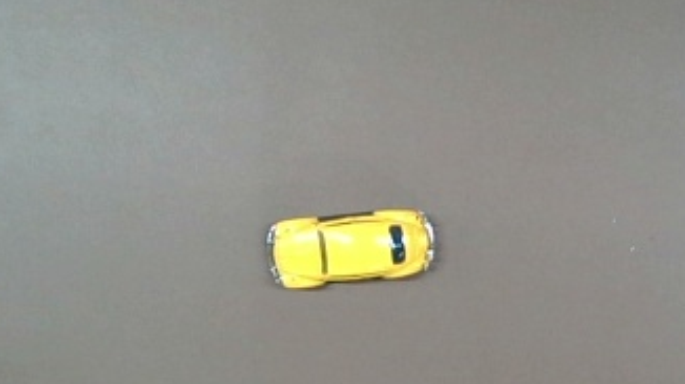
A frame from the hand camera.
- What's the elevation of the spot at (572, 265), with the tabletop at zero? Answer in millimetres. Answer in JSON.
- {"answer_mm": 0}
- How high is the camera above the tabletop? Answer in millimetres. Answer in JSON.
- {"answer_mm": 567}
